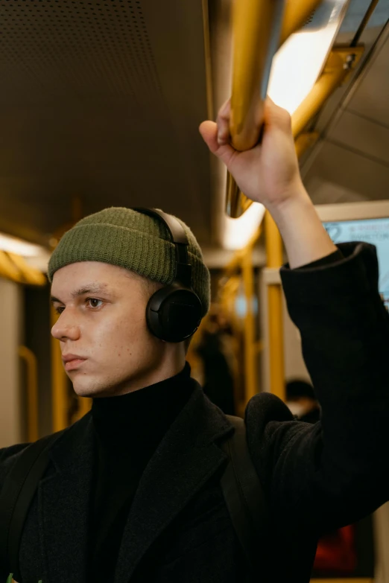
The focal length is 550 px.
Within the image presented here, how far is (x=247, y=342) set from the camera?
5.06 meters

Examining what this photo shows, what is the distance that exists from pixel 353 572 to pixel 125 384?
1.38m

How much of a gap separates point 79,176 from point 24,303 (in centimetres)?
469

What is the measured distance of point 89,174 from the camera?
4.13m

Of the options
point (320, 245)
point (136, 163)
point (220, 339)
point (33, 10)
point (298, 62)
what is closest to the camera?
point (320, 245)

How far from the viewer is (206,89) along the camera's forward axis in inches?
100

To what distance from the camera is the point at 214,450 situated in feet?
4.15

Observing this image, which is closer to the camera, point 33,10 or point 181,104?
point 33,10

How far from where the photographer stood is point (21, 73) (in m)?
2.41

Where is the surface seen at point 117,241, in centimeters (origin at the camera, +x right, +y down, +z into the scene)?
(-18, -12, 131)

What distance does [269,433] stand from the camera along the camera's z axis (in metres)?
1.22

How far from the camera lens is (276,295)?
7.01ft

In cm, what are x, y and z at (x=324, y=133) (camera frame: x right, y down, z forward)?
(85, -104, 359)

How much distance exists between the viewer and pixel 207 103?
8.80 feet

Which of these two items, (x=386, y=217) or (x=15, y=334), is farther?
(x=15, y=334)

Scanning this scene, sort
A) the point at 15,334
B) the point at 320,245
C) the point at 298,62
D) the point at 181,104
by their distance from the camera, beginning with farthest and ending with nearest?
the point at 15,334
the point at 181,104
the point at 298,62
the point at 320,245

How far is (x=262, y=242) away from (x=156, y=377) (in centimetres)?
670

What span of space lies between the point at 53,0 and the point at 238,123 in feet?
4.40

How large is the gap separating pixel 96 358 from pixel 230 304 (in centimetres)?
706

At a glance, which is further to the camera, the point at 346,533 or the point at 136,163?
the point at 136,163

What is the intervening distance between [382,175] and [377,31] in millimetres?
1711

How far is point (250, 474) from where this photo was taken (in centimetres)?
118

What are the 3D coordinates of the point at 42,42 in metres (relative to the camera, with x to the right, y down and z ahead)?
(-0.59, -0.96, 2.12)
